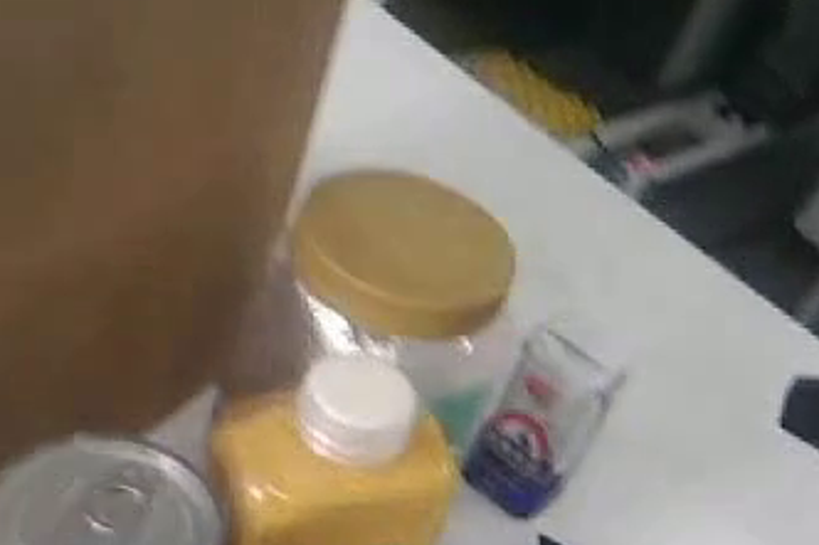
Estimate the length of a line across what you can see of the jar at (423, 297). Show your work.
Actual span ≈ 11.3 cm
Opposite edges: (299, 209), (512, 361)
Apparent span = √((512 - 299)² + (361 - 209)²) = 262 px
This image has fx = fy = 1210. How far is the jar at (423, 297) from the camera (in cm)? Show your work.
Distance from the camera = focal length · actual span / apparent span = 1210 · 11.3 / 262 = 52.2 cm
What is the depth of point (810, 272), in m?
2.59
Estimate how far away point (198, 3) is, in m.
0.41
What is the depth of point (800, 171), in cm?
269.0
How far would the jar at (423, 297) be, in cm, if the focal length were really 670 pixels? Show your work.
Distance from the camera = focal length · actual span / apparent span = 670 · 11.3 / 262 = 28.9 cm
